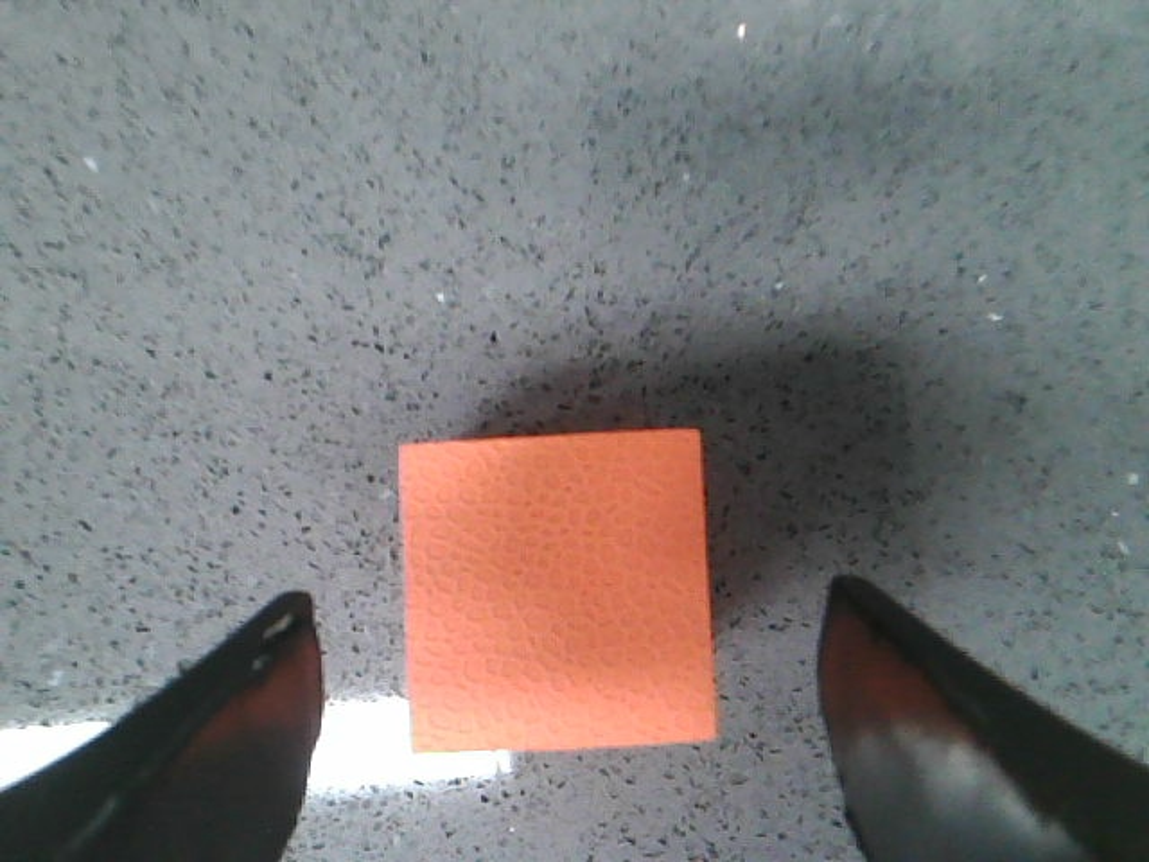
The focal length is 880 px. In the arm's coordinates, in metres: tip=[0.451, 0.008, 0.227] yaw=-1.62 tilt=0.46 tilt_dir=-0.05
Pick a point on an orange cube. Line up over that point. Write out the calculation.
Orange cube: pixel (557, 552)
Where the gripper would land: (589, 604)
Gap right in the image ≈ -0.006 m
Gap up in the image ≈ 0.010 m
Image right, in the arm's axes = (cos(yaw), sin(yaw)) = (cos(-1.62), sin(-1.62)) = (-0.049, -0.999)
Image up, in the arm's axes = (-sin(yaw), cos(yaw)) = (0.999, -0.049)
Move = gap right * image right + gap up * image up = -0.006 * (-0.049, -0.999) + 0.010 * (0.999, -0.049) = (0.010, 0.006) m
Goal = tip + move = (0.451, 0.008) + (0.010, 0.006) = (0.461, 0.014) m
Length of the move = sqrt(0.010^2 + 0.006^2) = 0.012 m
Lined up before moving (within 0.02 m)? 0.012 < 0.02, so yes
